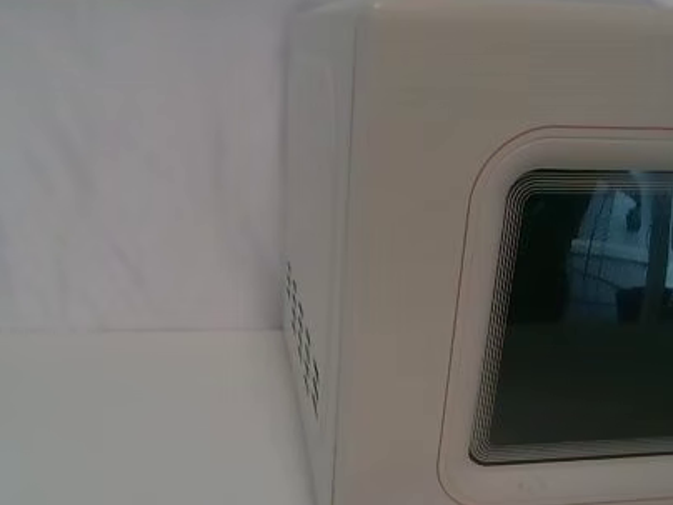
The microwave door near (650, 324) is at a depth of 27.0 centimetres.
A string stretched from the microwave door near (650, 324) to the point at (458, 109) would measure 12.5 centimetres.
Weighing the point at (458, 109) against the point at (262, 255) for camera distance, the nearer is the point at (458, 109).
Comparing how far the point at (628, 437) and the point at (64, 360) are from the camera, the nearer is the point at (628, 437).
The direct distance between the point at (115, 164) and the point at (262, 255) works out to 13.8 centimetres.
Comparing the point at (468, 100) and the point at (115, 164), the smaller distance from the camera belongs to the point at (468, 100).
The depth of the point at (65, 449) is 40.4 centimetres.
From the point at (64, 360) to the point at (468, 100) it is 40.5 centimetres.
